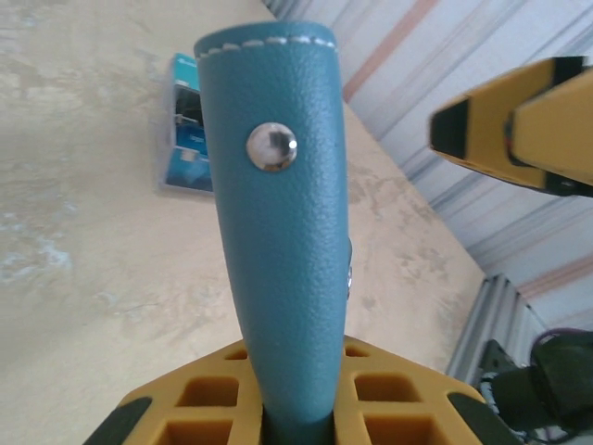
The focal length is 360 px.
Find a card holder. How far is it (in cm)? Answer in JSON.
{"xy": [278, 241], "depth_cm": 4.9}
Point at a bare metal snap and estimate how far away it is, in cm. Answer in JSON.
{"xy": [271, 147], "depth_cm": 4.6}
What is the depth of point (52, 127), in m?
0.301
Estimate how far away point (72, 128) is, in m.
0.312
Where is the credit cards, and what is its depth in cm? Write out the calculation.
Position in the image: (190, 125)
Endpoints: (186, 56), (186, 189)
Span in pixels = 189 - 56 = 133 px
True span ≈ 12.9 cm
Distance from the camera = focal length · true span / span in pixels = 360 · 12.9 / 133 = 34.9 cm
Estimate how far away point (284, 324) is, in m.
0.051
